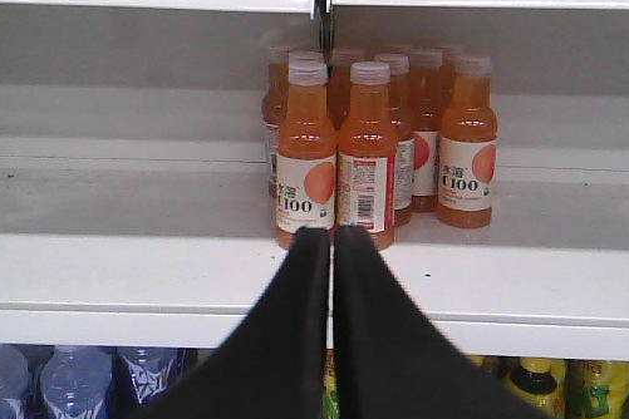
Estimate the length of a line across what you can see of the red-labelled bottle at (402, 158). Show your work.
Actual size ≈ 19.6 cm
Edge pixels: (391, 54), (410, 219)
Size in the image = √((410 − 391)² + (219 − 54)²) = 166 px
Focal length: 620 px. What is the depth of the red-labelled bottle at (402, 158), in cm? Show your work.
Distance from the camera = focal length × actual size / size in the image = 620 × 19.6 / 166 = 73.2 cm
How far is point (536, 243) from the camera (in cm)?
67.7
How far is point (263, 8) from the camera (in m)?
0.47
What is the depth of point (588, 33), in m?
0.81
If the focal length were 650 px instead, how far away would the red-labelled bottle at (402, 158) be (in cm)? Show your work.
Distance from the camera = focal length × actual size / size in the image = 650 × 19.6 / 166 = 76.7 cm
